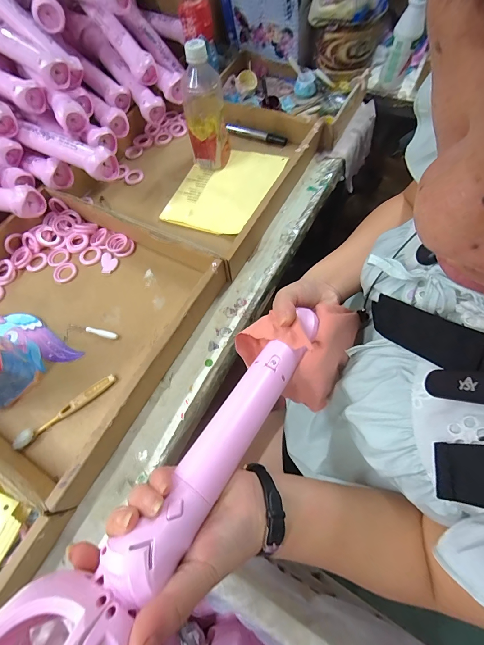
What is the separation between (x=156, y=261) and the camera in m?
0.48

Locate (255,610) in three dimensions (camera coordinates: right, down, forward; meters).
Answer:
(0.011, 0.266, 0.293)

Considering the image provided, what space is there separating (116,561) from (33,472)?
0.774 ft

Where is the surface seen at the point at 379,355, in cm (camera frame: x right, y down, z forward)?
(12.5, 2.9, 28.3)

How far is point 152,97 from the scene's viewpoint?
1.795ft

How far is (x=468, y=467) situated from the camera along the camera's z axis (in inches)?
6.92

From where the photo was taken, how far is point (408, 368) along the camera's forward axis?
0.25 m

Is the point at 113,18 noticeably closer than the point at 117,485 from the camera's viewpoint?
No

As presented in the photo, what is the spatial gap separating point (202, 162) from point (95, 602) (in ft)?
1.94

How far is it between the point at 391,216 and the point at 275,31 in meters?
0.51

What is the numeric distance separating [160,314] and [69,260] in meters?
0.20

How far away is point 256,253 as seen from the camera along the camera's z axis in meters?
0.48

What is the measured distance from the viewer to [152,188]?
557mm

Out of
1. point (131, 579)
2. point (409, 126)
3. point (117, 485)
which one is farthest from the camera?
point (409, 126)

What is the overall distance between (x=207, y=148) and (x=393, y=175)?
0.62 metres

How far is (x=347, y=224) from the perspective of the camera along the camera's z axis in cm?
99.2

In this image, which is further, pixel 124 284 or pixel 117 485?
pixel 124 284

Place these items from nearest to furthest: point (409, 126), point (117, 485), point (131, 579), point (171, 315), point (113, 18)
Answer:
1. point (131, 579)
2. point (117, 485)
3. point (171, 315)
4. point (113, 18)
5. point (409, 126)

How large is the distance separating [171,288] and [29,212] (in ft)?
0.85

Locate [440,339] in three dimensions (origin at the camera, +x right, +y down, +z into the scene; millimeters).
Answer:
(141, 11, 220)

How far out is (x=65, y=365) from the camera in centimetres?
41.4

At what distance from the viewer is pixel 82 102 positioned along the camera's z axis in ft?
1.69

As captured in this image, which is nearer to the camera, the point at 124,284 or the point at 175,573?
the point at 175,573
